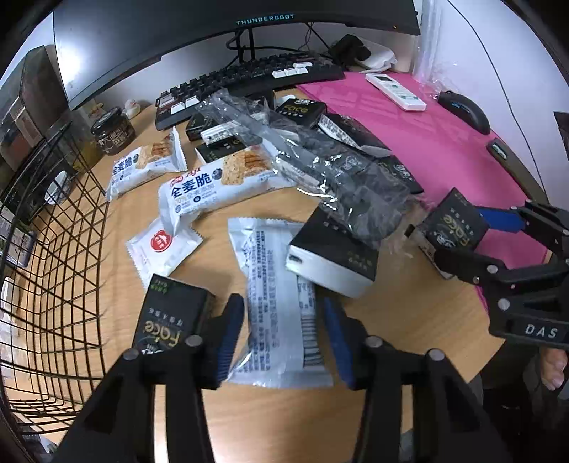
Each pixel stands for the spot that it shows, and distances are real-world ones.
Compute the norm of the vector from point (x=374, y=311) to point (x=157, y=316). Use a full sentence.
A straight line from point (x=374, y=311) to point (x=157, y=316) would be 143 millimeters long.

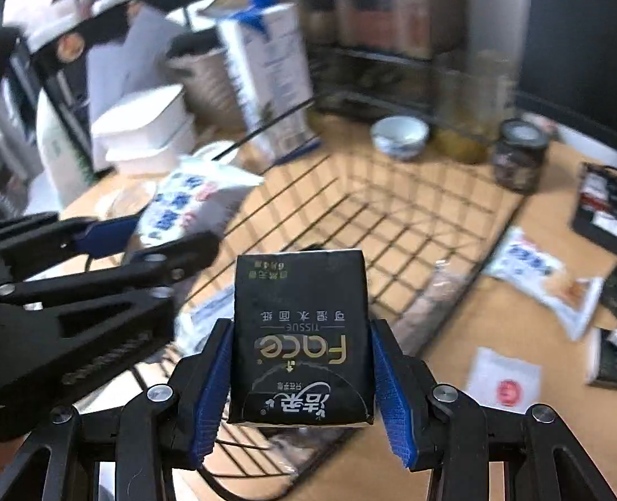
Compute the norm of the vector from point (x=256, y=324) to point (x=71, y=326). Use a full sentence.
A straight line from point (x=256, y=324) to point (x=71, y=326) would be 60 millimeters long.

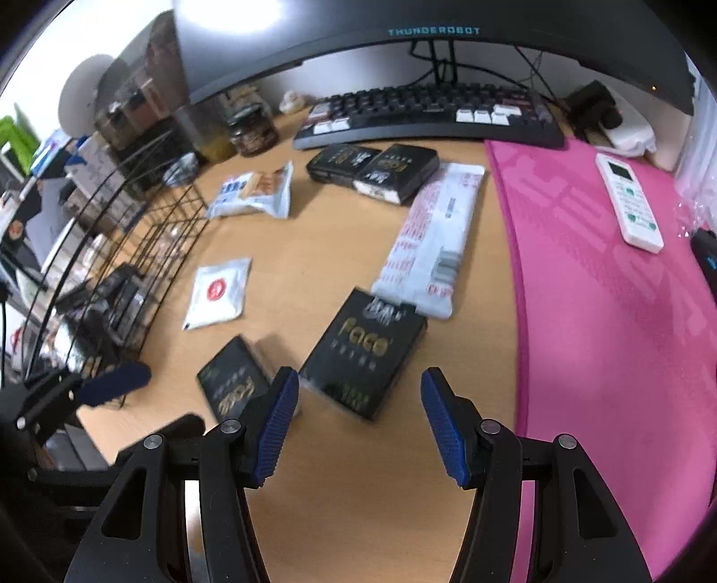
Compute the norm of the vector from point (x=490, y=235) to point (x=401, y=333). Use a full sentence.
A straight line from point (x=490, y=235) to point (x=401, y=333) would be 104 millimeters long.

